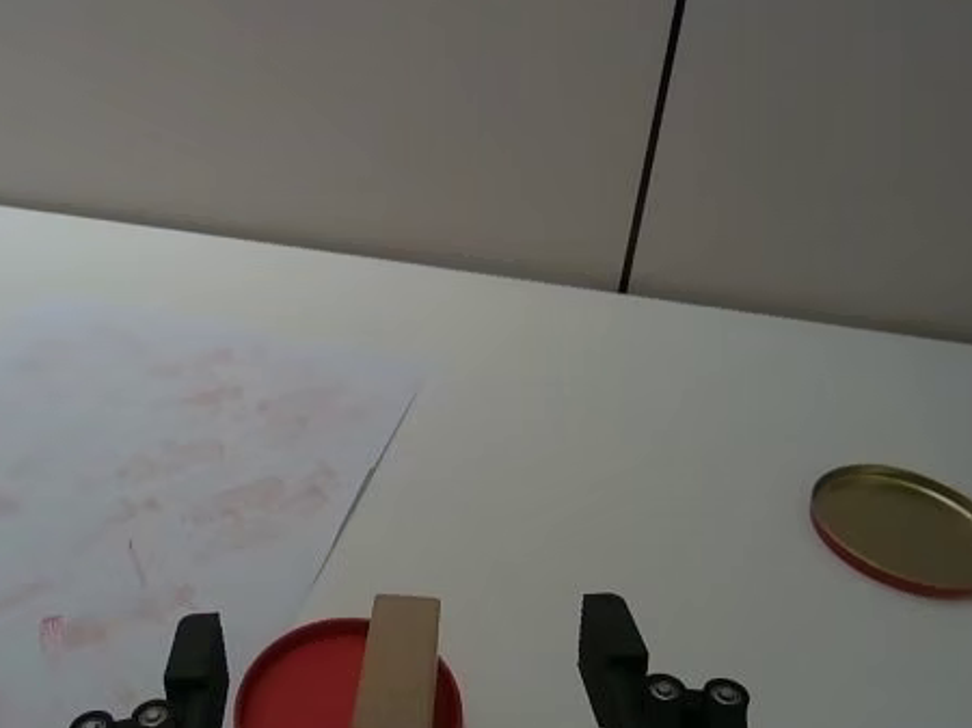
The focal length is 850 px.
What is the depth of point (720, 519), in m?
0.320
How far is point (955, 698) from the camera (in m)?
0.259
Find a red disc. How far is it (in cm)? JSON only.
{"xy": [286, 703], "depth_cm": 24.7}
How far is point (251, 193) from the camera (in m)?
0.491
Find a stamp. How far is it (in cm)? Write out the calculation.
Pixel: (398, 698)
Opposite edges: (356, 699), (432, 705)
Size in pixels = √((432 − 356)² + (705 − 699)²) = 76 px
True size ≈ 1.8 cm
Depth = focal length × true size ÷ size in pixels = 850 × 1.8 ÷ 76 = 20.1 cm
